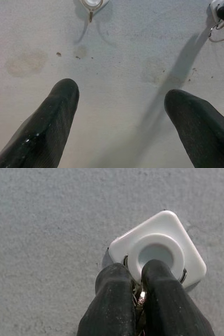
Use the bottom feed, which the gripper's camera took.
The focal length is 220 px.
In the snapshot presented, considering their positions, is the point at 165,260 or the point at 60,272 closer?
the point at 165,260

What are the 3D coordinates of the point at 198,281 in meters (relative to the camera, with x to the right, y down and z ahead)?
(0.043, 0.015, 0.111)

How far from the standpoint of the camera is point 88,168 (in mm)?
122

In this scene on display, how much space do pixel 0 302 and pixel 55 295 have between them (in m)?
0.040

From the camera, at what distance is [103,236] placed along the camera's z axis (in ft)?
0.405

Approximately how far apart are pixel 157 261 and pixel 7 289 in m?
0.098

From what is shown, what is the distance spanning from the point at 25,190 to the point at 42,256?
0.132 feet

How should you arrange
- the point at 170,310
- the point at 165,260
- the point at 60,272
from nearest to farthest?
1. the point at 170,310
2. the point at 165,260
3. the point at 60,272

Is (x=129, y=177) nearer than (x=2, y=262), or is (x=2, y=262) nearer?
(x=129, y=177)

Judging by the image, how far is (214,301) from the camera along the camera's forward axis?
113mm

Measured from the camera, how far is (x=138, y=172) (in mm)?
115

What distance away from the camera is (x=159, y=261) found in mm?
105

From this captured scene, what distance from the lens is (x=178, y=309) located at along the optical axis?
6.3cm

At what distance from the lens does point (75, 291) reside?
0.435 feet

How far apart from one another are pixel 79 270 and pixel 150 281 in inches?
2.21

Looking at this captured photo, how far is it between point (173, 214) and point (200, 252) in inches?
0.91

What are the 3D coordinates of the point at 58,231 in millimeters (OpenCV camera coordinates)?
(-31, -12, 131)

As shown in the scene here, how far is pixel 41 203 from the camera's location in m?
0.132

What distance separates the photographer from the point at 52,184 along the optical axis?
5.07 inches

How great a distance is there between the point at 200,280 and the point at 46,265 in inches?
3.43

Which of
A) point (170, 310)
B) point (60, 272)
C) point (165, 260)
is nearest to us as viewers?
point (170, 310)

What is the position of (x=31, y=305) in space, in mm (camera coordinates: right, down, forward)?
(-51, 34, 140)

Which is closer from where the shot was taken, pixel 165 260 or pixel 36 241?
pixel 165 260
